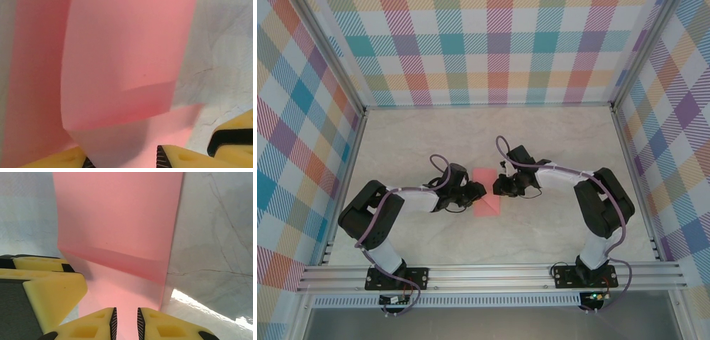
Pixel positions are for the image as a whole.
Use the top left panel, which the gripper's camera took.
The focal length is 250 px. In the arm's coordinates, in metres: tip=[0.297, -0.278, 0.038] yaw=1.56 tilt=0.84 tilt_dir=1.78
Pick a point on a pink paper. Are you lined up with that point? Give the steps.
Pink paper: at (135, 39)
Where the gripper would land if lowered vertically: (105, 144)
Offset right in the picture ≈ 0.026 m
Offset up in the picture ≈ 0.039 m
Picture right, in the arm's axes = (cos(yaw), sin(yaw)) = (cos(1.56), sin(1.56)) = (0.011, 1.000)
Picture up, in the arm's axes = (-sin(yaw), cos(yaw)) = (-1.000, 0.011)
Move = offset right × picture right + offset up × picture up = 0.026 × (0.011, 1.000) + 0.039 × (-1.000, 0.011) = (-0.039, 0.026) m
New position = tip + move = (0.297, -0.278) + (-0.039, 0.026) = (0.258, -0.252) m
Length of the move = √((-0.039)² + 0.026²) = 0.047 m
Lined up (within 0.02 m)? 0.047 ≥ 0.02, so no
